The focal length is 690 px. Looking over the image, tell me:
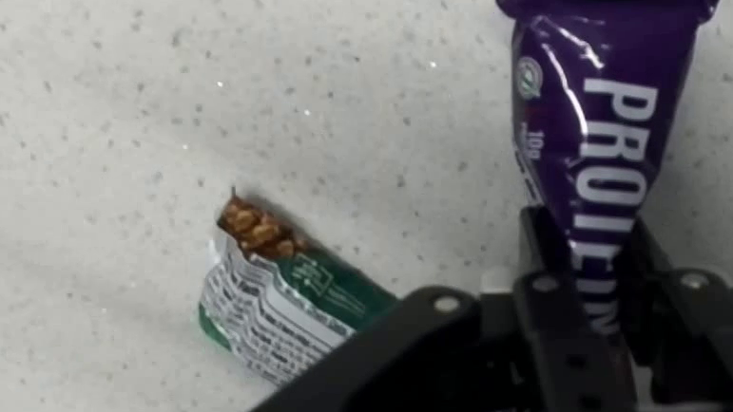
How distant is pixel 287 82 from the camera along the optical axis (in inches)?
8.44

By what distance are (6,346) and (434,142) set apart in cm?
18.0

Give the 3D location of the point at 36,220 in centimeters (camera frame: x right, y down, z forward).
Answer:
(-11.1, 0.5, 25.4)

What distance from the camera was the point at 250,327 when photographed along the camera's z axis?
0.734 feet

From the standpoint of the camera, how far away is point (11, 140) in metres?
0.24

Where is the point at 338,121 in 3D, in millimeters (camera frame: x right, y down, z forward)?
(-8, -26, 216)

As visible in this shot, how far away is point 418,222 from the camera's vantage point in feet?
0.73

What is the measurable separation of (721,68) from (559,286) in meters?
0.10

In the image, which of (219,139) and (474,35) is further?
(219,139)

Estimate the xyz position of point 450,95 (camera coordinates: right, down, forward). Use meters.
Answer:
(0.025, -0.033, 0.205)

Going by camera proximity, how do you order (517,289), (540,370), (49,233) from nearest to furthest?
(540,370)
(517,289)
(49,233)

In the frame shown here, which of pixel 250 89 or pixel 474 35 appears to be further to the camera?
pixel 250 89

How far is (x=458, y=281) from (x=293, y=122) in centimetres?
7.4

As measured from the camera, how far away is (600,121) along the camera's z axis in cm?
13.5

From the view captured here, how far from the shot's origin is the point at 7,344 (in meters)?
0.28

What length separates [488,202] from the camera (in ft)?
0.70

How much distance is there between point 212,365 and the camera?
26.1 centimetres

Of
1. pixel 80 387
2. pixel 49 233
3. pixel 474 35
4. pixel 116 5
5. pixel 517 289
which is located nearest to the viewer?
pixel 517 289

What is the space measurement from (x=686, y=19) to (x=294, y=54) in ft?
0.39

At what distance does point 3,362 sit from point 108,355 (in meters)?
0.04

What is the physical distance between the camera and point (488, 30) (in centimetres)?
19.5

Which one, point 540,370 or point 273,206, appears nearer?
point 540,370

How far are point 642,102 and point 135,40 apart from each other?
6.11 inches
